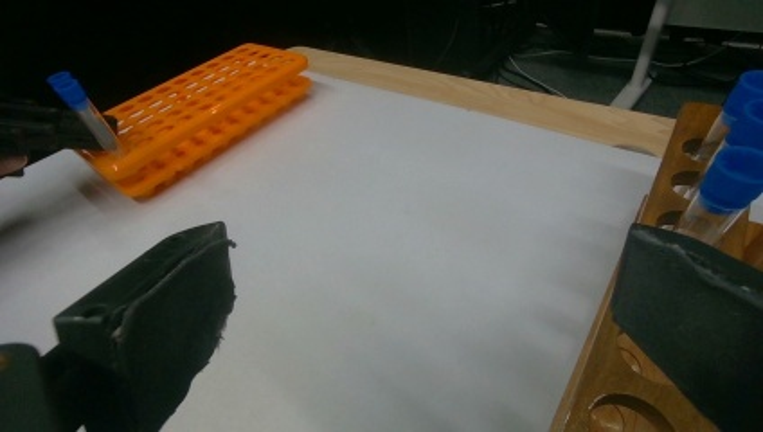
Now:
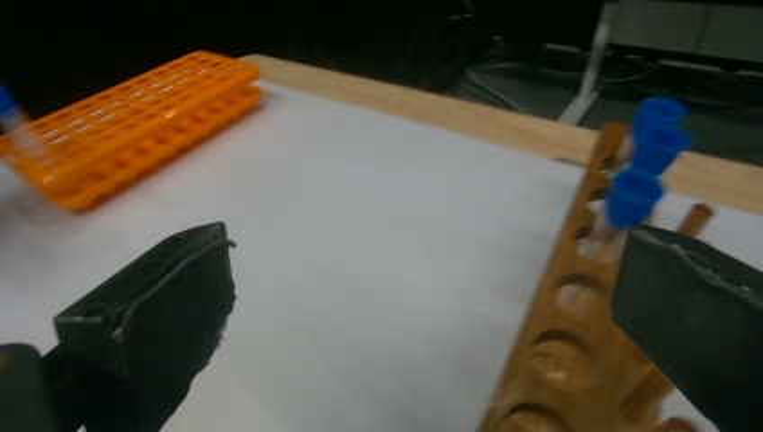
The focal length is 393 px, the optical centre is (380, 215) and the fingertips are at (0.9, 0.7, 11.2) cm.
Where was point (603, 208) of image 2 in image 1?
[692, 192]
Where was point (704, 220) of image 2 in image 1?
out of view
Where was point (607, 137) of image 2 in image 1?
[689, 118]
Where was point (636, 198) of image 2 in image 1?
[743, 179]
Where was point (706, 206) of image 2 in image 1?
out of view
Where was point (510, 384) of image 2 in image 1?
[597, 375]
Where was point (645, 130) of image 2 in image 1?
[749, 104]
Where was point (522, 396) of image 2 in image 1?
[612, 387]
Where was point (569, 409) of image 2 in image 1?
[666, 401]
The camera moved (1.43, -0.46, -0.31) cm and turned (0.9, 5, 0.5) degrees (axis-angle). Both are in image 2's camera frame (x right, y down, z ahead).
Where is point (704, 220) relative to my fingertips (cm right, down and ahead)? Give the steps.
In image 1: out of view, so can't triangulate
Estimated depth ≈ 19.4 cm
Right of the camera ≈ 16.2 cm
Down from the camera ≈ 0.3 cm
Offset = (right, down, depth) − fingertips = (16.2, 0.3, 19.4) − (0.9, 0.7, 11.2) = (15.3, -0.4, 8.2) cm
Would the fingertips close on that exact spot? no
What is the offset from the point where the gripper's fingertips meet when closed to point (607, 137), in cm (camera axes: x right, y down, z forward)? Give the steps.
In image 1: (689, 118)
Lens distortion: small
Without the rotation = (689, 118) rotated by (-0.9, -5, -0.5) degrees = (635, 128)
Disparity in x = 635 − 607 = 28 px
Pixels from centre = 635 − 380 = 255 px
Depth = (focal length × move right − pixels from centre × move ahead) / disparity = (393 × 1.43 − 255 × (-0.31)) / 28 = (561.99 − (-79.05)) / 28 = 641.04 / 28 = 22.9 cm
Right of the camera = (x − centre x) × depth / focal length = (607 − 380) × 22.9 / 393 = 13.2 cm
Down from the camera = (y − centre y) × depth / focal length = (137 − 215) × 22.9 / 393 = -4.5 cm
Offset = (right, down, depth) − fingertips = (13.2, -4.5, 22.9) − (0.9, 0.7, 11.2) = (12.3, -5.2, 11.7) cm
Would the fingertips close on that exact spot? no
